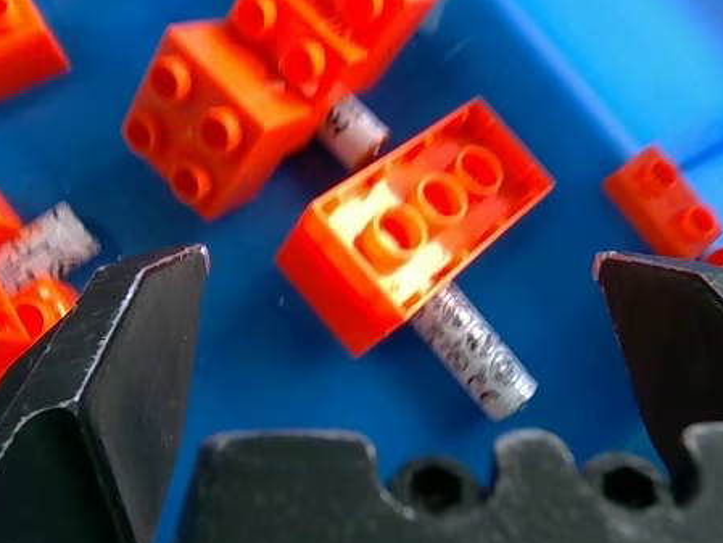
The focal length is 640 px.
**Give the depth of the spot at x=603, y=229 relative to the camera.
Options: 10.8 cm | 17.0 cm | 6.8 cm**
17.0 cm

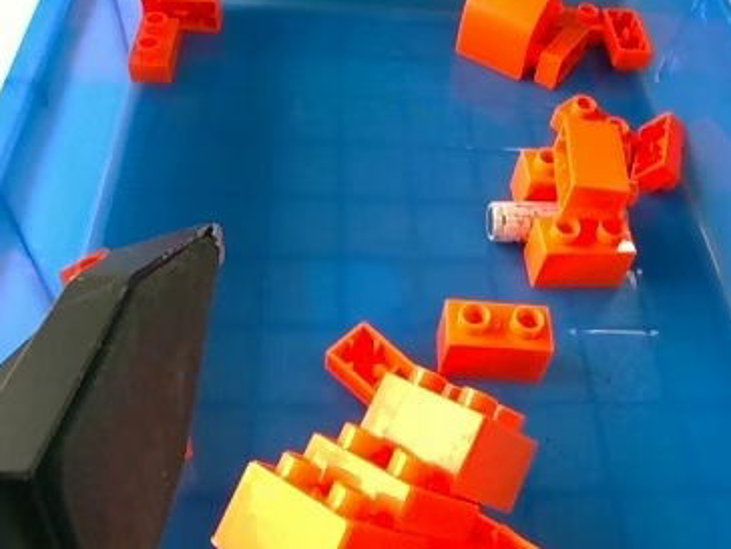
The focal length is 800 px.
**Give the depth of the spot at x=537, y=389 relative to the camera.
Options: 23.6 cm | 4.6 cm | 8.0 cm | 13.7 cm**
23.6 cm

